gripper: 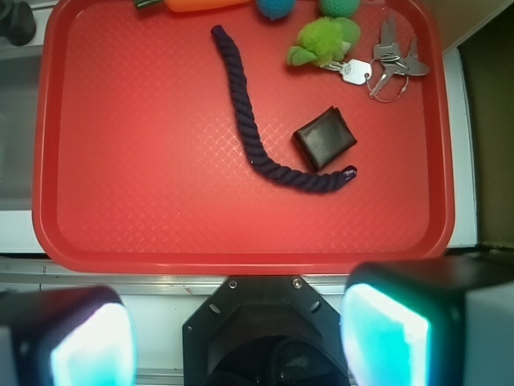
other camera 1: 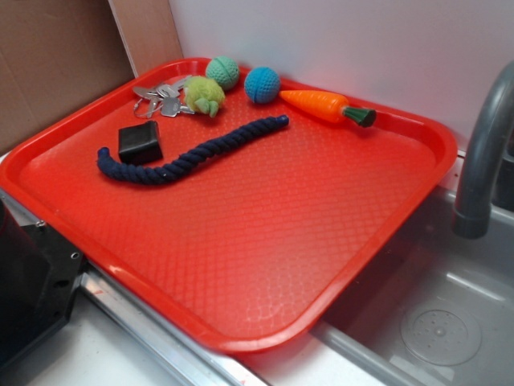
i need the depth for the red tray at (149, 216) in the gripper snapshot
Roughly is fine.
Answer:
About 28 centimeters from the camera.
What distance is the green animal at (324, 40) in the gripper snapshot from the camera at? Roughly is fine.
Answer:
Estimated at 27 centimeters.
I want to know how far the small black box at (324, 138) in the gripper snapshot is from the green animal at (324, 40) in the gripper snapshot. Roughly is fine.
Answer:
About 9 centimeters apart.
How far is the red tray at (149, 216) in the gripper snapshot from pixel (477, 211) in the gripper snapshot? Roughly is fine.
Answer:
About 34 centimeters.
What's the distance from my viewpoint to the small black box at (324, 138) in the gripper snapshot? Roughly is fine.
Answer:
I'd estimate 28 centimeters.
